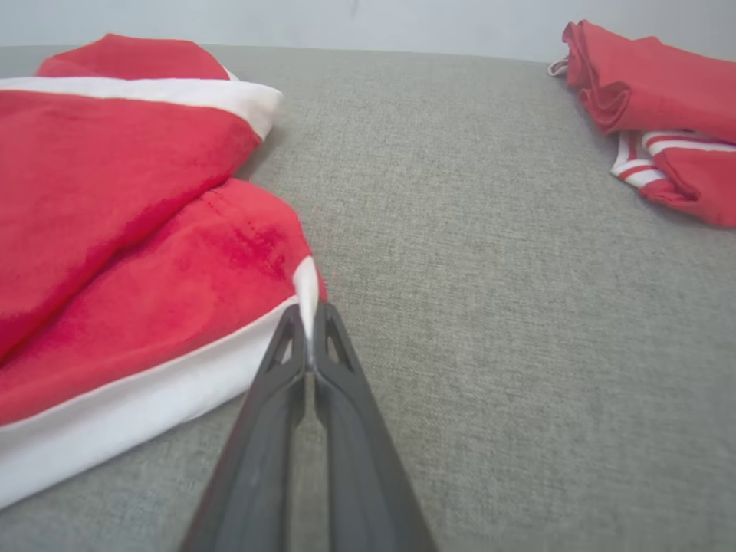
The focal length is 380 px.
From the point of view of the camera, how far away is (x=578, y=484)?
0.333 ft

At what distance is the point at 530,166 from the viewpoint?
19.4cm

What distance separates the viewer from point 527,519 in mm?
95

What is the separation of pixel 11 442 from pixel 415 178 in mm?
178

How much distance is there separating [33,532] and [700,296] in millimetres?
225

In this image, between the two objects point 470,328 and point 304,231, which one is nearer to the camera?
point 470,328

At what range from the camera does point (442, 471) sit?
10.1cm

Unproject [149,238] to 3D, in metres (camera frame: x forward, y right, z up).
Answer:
(0.141, -0.086, 0.015)

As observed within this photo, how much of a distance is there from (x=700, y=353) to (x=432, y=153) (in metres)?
0.133

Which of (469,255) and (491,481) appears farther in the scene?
(469,255)

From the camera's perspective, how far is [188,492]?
0.302 feet

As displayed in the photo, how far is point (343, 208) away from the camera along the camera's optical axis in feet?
0.538

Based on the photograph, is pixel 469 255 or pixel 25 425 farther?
pixel 469 255

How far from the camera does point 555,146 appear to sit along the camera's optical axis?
0.209m

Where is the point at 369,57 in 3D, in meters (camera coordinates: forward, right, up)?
(0.308, 0.000, 0.169)

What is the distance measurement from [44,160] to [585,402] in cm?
21.5

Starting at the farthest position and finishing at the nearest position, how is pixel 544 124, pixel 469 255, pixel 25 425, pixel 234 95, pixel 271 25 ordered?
1. pixel 271 25
2. pixel 544 124
3. pixel 234 95
4. pixel 469 255
5. pixel 25 425

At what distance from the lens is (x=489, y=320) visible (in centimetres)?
13.2

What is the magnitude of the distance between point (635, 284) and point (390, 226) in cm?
9.1

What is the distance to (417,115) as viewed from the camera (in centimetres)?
22.5

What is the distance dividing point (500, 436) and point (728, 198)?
0.483 ft

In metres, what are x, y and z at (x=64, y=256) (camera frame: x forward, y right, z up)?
(0.121, -0.106, 0.007)

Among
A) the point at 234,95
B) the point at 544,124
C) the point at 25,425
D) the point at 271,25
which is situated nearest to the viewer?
the point at 25,425
